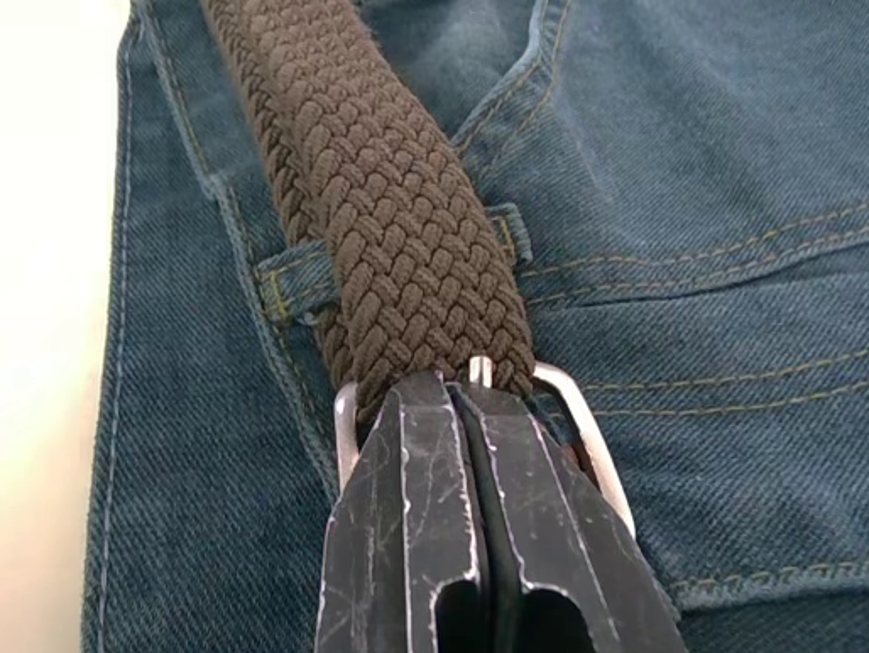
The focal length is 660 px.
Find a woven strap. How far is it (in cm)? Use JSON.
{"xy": [367, 180], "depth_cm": 11.8}
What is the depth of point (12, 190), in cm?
15.4
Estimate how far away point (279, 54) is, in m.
0.140
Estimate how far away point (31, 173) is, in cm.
15.8
